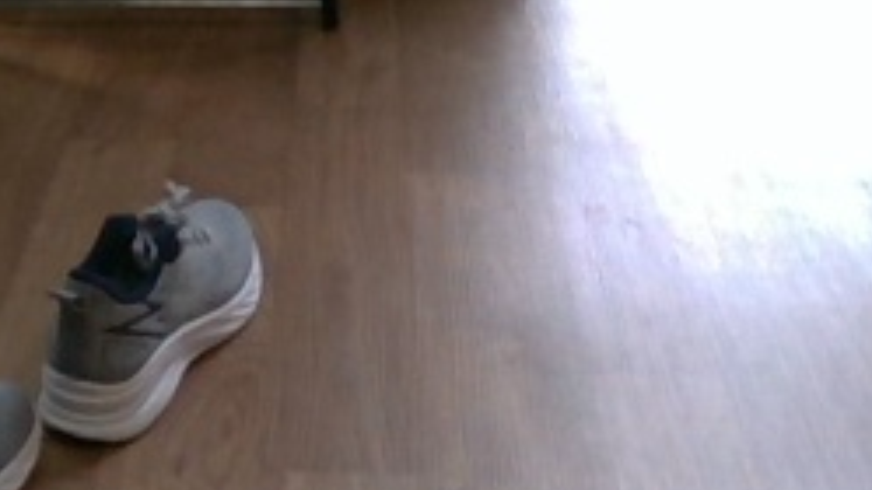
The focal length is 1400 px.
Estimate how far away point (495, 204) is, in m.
1.212
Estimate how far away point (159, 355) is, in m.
0.925
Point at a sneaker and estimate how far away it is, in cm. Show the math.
Location: (159, 292)
Endpoints: (40, 416), (233, 208)
Apparent size = sqrt((233 - 40)**2 + (416 - 208)**2) = 284 px
Actual size ~ 19.7 cm
Distance = focal length * actual size / apparent size = 1400 * 19.7 / 284 = 97.1 cm
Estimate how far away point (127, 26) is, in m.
1.574
